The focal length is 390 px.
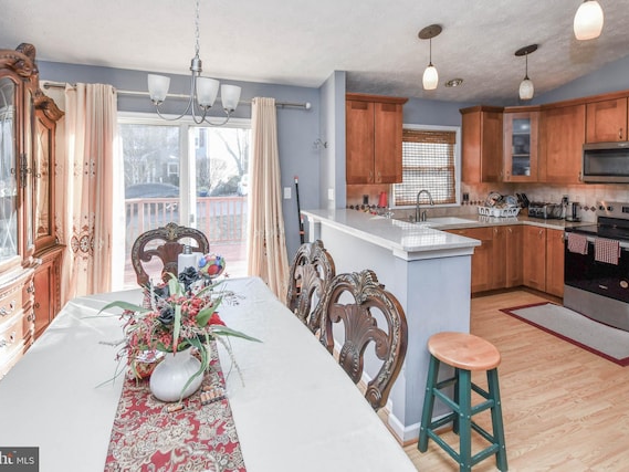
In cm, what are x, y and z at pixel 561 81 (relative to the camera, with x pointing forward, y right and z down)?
(454, 286, -180)

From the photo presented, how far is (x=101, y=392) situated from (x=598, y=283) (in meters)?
4.20

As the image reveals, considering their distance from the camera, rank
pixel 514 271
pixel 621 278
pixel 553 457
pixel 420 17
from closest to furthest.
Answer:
pixel 553 457
pixel 420 17
pixel 621 278
pixel 514 271

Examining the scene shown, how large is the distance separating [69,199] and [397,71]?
323 cm

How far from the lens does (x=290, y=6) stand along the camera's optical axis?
2673mm

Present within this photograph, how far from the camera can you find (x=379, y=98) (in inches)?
159

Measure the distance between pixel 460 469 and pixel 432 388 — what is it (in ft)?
1.17

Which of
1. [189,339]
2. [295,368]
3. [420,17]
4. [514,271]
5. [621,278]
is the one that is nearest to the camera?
[189,339]

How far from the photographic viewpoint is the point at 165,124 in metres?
3.71

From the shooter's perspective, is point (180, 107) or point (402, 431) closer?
point (402, 431)

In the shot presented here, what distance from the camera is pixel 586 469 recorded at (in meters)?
1.88

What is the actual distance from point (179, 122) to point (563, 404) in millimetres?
3768

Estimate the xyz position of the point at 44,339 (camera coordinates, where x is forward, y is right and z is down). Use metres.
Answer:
(1.57, -1.08, 0.41)

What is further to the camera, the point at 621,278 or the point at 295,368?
the point at 621,278

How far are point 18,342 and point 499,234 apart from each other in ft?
14.9

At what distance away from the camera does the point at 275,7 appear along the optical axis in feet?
8.78

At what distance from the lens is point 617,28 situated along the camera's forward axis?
342cm

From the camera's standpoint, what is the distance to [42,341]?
61.3 inches

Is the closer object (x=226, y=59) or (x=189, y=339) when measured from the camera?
(x=189, y=339)

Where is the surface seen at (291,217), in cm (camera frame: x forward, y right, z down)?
(414, -24, -20)

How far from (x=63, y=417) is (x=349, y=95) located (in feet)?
11.7

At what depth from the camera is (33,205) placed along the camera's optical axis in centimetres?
267

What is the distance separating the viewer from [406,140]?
15.7ft
